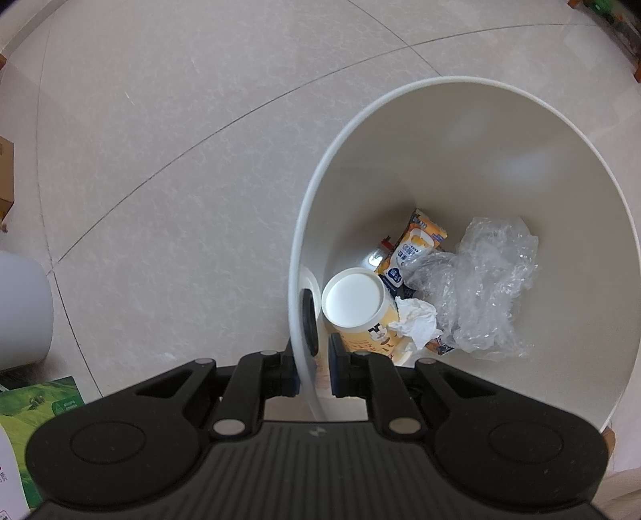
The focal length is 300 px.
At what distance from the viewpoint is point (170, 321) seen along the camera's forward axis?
382 millimetres

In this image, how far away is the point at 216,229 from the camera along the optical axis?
395 millimetres

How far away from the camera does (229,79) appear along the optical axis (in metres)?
0.422

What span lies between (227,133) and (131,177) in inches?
6.93

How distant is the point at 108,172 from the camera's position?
406 mm

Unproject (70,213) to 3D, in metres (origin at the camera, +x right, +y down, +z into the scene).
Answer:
(-0.456, -0.106, 0.398)

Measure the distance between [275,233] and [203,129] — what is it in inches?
8.44

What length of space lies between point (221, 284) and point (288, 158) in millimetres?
198

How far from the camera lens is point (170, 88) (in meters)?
0.422

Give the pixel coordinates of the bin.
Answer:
(461, 84)

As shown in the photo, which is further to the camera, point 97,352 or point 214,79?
point 214,79

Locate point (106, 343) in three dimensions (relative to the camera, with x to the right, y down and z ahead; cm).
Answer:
(-33.6, 11.5, 37.6)

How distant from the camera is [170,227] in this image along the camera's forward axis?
15.57 inches

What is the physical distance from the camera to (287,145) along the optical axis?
40.7cm

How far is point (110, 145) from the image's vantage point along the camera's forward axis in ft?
1.350

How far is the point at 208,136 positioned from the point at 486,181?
394 mm

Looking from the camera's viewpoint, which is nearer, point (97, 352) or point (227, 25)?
point (97, 352)
